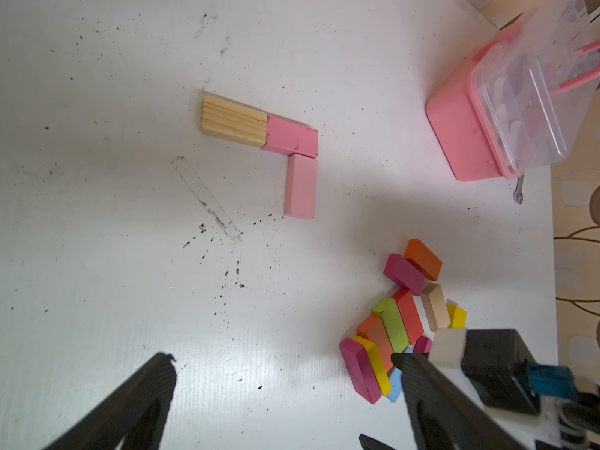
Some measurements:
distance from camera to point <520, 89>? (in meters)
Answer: About 0.313 m from the camera.
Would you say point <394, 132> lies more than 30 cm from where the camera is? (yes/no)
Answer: yes
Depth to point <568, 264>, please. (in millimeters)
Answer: Looks like 628 mm.
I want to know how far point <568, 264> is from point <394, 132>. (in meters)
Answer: 0.616 m
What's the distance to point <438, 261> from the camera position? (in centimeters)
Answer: Roughly 36.5 cm.
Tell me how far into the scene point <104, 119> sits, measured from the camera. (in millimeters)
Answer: 190 mm.
